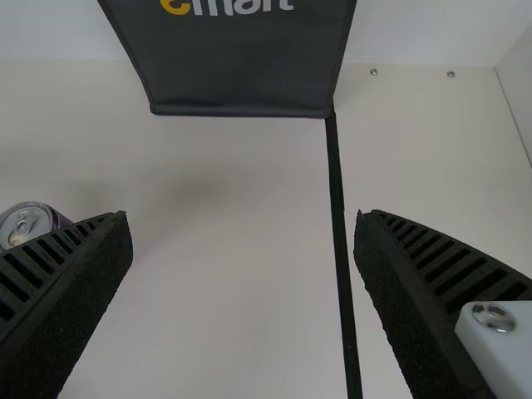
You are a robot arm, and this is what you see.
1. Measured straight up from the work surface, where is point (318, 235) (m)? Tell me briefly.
Its height is 0.000 meters.
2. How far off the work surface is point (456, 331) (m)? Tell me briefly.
It's 0.366 meters up.
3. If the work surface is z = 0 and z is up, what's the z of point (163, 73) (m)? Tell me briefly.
It's 0.082 meters up.
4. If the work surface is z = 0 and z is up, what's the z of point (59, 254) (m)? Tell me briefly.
It's 0.350 meters up.
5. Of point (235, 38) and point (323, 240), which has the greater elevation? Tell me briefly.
Point (235, 38) is higher.
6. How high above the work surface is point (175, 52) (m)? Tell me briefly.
Its height is 0.120 meters.
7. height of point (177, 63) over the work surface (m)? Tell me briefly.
Its height is 0.102 meters.
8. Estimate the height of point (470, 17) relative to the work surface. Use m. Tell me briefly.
Its height is 0.092 meters.
